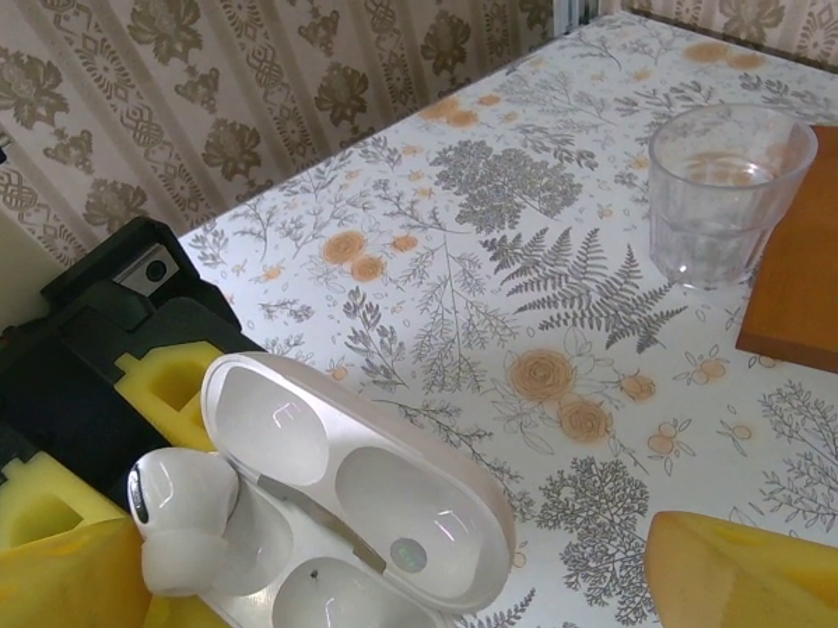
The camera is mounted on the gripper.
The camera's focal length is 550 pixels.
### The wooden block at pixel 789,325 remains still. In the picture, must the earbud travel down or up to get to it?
up

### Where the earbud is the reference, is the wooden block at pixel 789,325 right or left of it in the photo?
right

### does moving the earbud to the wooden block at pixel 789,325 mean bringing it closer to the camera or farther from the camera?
farther

